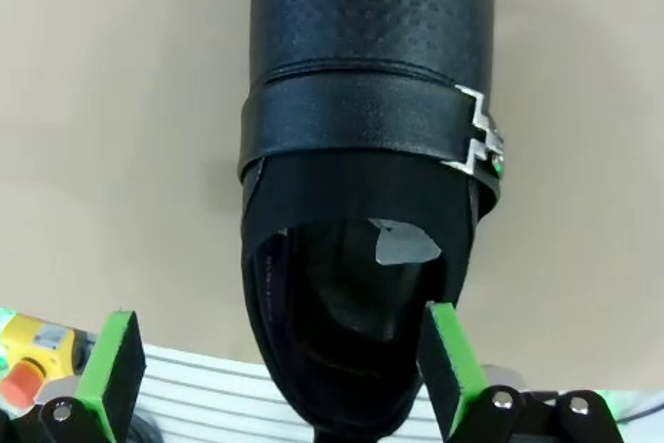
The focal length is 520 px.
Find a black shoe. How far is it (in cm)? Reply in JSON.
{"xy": [375, 152], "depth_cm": 13.5}
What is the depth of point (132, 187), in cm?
25.6
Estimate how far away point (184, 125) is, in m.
0.24
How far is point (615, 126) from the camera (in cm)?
20.0
